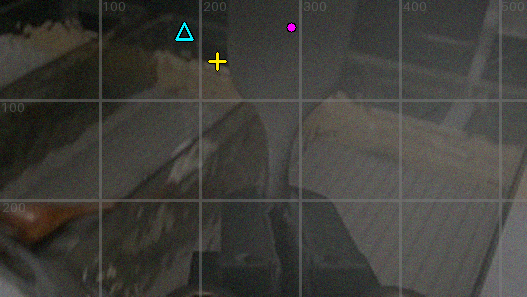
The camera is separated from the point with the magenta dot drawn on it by 9 cm.
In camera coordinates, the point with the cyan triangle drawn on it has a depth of 45 cm.
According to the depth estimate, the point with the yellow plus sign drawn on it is 45 cm from the camera.
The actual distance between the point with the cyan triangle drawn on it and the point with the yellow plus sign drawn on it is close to 4 cm.
